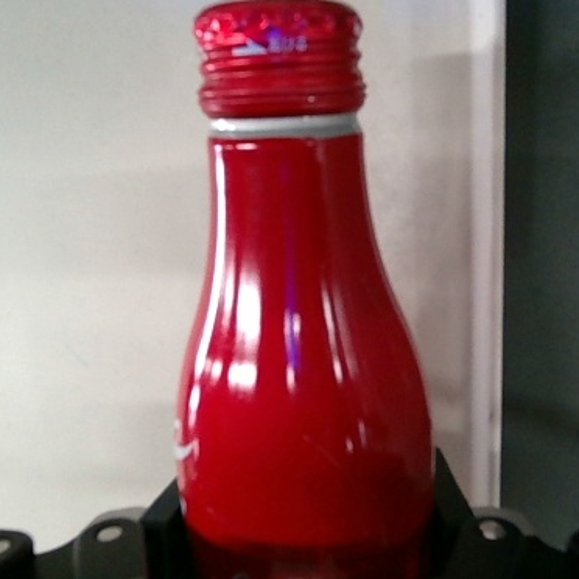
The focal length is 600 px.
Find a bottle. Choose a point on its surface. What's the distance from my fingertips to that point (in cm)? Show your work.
Where the fingertips would meet: at (313, 474), depth ≈ 15.5 cm
Bottle: at (304, 450), depth ≈ 11.1 cm
Forward = object depth − fingertip depth = 11.1 − 15.5 = -4.4 cm
Right of the fingertips ≈ 0.1 cm
Down from the fingertips ≈ -1.9 cm
Total distance = √(forward² + right² + down²) = √((-4.4)² + 0.1² + (-1.9)²) = 4.8 cm
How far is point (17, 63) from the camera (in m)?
0.20
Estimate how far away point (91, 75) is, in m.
0.19
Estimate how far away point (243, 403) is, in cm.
11.2
